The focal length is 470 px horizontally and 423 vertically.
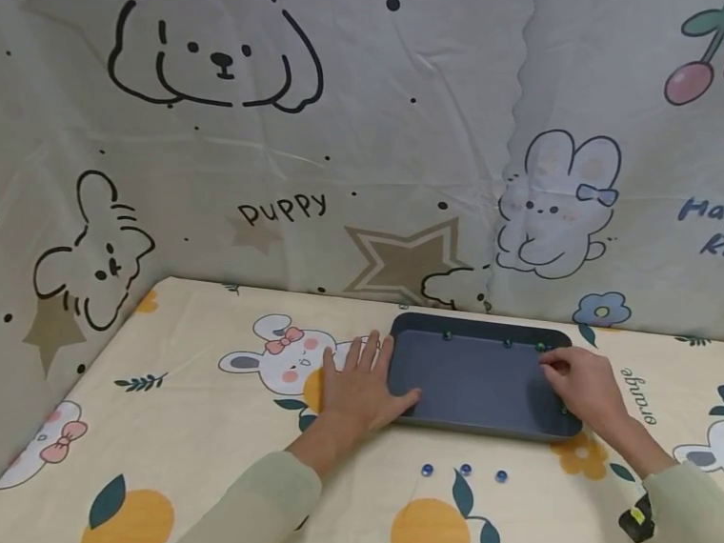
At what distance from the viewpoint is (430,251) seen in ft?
2.287

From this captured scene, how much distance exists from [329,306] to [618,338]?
1.553 feet

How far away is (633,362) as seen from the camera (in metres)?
0.675

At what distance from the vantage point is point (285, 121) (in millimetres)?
587

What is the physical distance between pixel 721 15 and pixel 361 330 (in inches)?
23.46

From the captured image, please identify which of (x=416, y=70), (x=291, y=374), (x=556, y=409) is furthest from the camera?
(x=291, y=374)

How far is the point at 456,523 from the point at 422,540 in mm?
44

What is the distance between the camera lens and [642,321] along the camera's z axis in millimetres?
707

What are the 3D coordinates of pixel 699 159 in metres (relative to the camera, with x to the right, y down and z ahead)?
(0.412, -0.153, 0.518)

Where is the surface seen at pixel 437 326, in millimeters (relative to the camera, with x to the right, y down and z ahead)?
(117, 94, 720)

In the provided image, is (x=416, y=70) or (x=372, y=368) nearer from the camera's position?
(x=416, y=70)

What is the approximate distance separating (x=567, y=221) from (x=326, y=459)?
1.443ft

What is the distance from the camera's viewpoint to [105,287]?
72.2 cm

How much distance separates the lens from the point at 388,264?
73.7 cm

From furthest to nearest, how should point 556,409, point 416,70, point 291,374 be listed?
point 291,374 → point 556,409 → point 416,70

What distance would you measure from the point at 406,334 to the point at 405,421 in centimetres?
15.3

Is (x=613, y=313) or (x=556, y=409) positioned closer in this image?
(x=556, y=409)

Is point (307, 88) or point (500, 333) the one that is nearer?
point (307, 88)

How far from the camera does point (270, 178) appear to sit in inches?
25.97

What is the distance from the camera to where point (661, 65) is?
0.449 metres

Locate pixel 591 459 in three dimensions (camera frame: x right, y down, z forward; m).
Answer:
(0.293, 0.269, 0.564)

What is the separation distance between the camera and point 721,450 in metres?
0.559

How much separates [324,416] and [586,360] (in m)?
0.309
